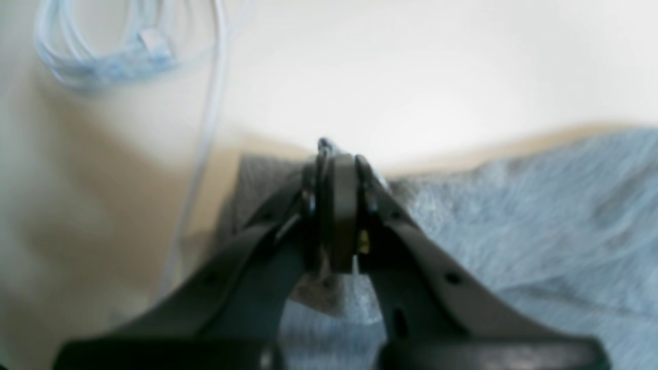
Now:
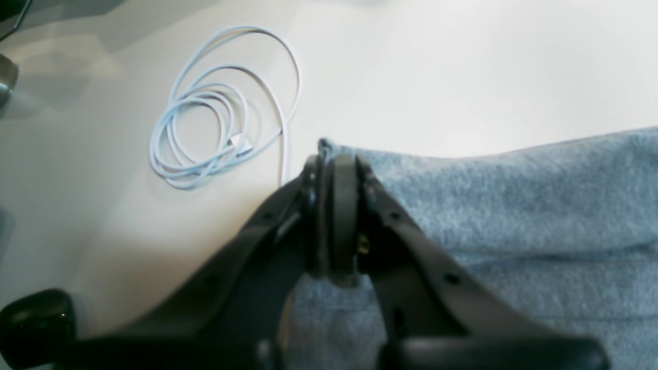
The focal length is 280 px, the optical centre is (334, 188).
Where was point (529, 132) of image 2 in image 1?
[500, 132]
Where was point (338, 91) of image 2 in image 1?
[302, 8]
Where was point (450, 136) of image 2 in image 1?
[417, 112]
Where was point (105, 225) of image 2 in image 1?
out of view
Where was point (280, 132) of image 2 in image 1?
[215, 44]
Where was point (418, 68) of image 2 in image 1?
[410, 8]
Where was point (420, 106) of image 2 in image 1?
[396, 62]
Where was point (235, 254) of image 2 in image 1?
on the gripper
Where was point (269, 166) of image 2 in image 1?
[193, 87]
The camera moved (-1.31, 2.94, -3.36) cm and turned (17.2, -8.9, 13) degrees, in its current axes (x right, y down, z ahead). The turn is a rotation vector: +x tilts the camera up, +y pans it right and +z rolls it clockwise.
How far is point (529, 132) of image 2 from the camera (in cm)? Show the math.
In image 1: (500, 132)
Lens distortion: small
With the camera's turn undone = (500, 132) rotated by (-17.2, 8.9, -13) degrees = (548, 171)
Shift in y = 171 - 132 = 39 px
Pixels from centre = 171 - 188 = -17 px
Depth = (focal length * move down - pixels from centre * move ahead) / shift = (280 * 2.94 - (-17) * (-3.36)) / 39 = (823.2 - 57.12) / 39 = 766.08 / 39 = 19.6 cm
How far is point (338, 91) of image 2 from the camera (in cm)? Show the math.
In image 1: (302, 8)
Lens distortion: small
With the camera's turn undone = (302, 8) rotated by (-17.2, 8.9, -13) degrees = (321, 116)
Shift in y = 116 - 91 = 25 px
Pixels from centre = 116 - 188 = -72 px
Depth = (focal length * move down - pixels from centre * move ahead) / shift = (280 * 2.94 - (-72) * (-3.36)) / 25 = (823.2 - 241.92) / 25 = 581.28 / 25 = 23.3 cm
